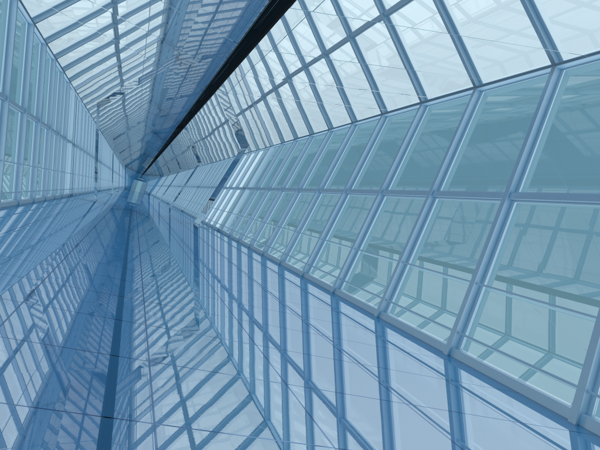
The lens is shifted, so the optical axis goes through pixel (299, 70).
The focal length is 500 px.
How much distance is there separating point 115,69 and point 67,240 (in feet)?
21.7

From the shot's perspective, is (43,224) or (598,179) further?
(598,179)

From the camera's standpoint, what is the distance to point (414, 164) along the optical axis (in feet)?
127

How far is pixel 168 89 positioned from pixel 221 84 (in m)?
3.11

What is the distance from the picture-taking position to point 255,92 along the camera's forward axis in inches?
452

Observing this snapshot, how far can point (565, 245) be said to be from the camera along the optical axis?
4527cm

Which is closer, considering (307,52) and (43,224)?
(307,52)

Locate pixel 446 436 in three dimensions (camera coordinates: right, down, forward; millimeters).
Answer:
(1001, 2494, 3382)

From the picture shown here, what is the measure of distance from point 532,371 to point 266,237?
93.1 ft

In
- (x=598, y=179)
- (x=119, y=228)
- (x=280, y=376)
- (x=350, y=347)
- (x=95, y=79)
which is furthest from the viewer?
(x=598, y=179)

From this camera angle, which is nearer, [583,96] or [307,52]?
[307,52]

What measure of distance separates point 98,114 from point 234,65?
17218 millimetres

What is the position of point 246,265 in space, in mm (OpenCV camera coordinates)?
(-1211, 4446, 11326)

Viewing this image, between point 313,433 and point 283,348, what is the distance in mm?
1843

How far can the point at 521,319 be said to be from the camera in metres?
41.9

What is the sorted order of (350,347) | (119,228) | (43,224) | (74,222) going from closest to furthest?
(350,347) → (43,224) → (74,222) → (119,228)

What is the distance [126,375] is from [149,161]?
4746cm

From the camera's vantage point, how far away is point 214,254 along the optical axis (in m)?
12.1

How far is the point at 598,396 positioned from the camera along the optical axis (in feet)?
14.9

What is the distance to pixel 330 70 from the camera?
901 centimetres

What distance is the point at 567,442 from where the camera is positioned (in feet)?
12.8

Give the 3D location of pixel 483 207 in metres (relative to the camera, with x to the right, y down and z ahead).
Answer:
(15.56, 11.62, 42.15)

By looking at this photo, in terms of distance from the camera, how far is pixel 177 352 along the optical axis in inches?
148
